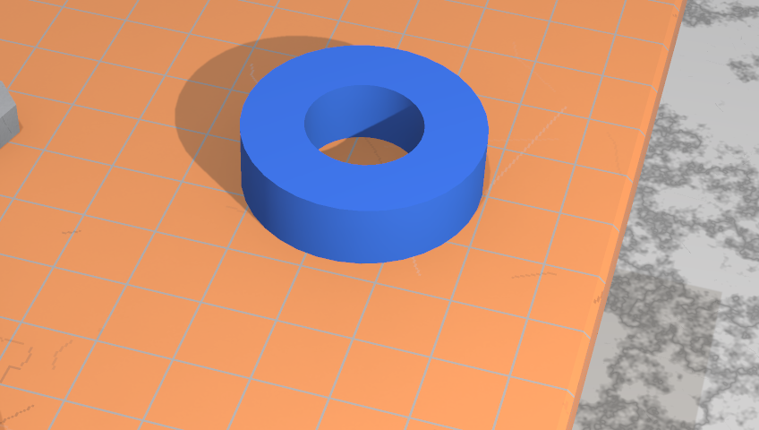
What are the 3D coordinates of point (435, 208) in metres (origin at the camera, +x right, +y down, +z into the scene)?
(0.014, -0.002, 0.463)

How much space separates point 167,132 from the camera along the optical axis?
1.649 ft

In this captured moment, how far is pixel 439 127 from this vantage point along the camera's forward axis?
1.573 feet

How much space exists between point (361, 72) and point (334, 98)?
1.1cm

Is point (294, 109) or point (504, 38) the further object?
point (504, 38)

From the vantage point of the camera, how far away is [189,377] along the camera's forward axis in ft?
1.442

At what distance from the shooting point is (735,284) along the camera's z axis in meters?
1.616

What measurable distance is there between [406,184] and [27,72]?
12.6cm

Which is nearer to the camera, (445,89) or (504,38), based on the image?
(445,89)

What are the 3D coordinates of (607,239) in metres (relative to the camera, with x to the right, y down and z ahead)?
(0.060, 0.007, 0.479)

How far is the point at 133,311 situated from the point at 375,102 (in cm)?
9.1

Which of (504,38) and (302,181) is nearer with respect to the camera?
(302,181)

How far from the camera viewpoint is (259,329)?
1.482ft

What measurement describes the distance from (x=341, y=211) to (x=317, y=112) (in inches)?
1.69

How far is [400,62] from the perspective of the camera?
0.498m

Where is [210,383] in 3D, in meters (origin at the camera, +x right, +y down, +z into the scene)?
(-0.041, 0.041, 0.438)

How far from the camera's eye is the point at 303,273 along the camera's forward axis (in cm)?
46.6

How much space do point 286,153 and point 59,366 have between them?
0.081 m

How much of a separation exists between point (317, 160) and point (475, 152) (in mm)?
42

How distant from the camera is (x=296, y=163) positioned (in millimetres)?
467

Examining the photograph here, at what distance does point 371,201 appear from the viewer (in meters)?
0.458
